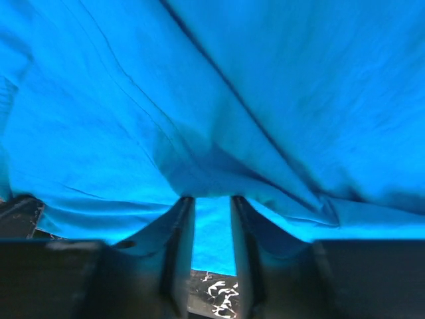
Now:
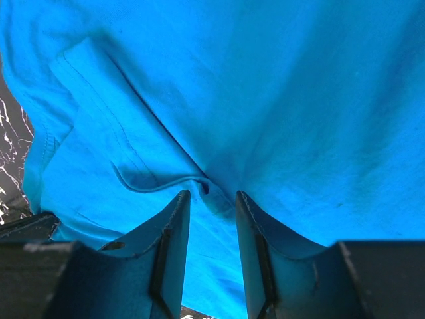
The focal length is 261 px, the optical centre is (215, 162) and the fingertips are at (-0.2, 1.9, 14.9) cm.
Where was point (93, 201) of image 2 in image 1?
[87, 166]
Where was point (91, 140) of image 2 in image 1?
[68, 75]
